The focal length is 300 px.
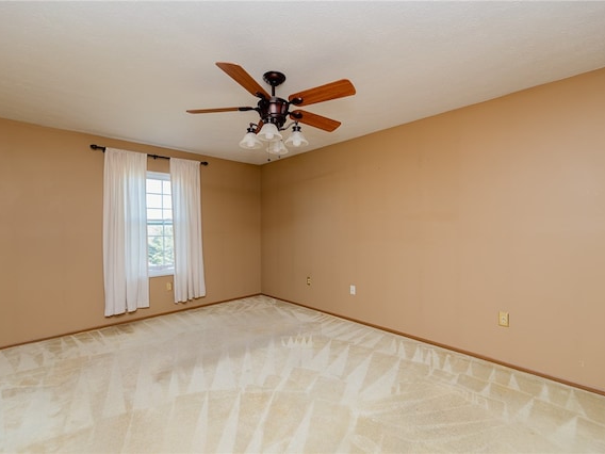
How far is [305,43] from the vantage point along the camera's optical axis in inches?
75.7

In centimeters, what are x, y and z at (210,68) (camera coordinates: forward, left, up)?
(221, 68, 117)

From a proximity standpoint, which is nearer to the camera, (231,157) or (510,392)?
(510,392)

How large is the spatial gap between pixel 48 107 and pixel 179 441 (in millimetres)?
3167

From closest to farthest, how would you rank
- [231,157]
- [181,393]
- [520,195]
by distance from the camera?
[181,393] < [520,195] < [231,157]

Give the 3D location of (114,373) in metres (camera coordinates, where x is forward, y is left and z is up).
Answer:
(2.56, 1.62, -1.26)

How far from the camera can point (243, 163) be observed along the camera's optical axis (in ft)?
17.3

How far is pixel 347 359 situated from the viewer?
2.84 metres

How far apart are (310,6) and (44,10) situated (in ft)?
4.74

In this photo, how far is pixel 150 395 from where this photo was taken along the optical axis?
2.22m

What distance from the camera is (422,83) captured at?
250 cm

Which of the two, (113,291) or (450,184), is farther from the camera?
(113,291)

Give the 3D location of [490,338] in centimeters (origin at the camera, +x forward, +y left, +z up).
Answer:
(282, -174, -103)

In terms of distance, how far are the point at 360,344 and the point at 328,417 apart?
128 centimetres

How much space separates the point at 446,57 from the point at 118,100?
2.77 meters

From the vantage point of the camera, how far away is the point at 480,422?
1.95 meters

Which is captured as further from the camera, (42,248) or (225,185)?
(225,185)

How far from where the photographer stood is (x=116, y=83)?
2.41m

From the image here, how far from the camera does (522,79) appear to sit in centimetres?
244

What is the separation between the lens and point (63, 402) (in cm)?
212

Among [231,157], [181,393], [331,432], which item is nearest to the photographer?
[331,432]

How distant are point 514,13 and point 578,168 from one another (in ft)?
4.61

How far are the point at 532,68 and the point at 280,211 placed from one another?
3.60m
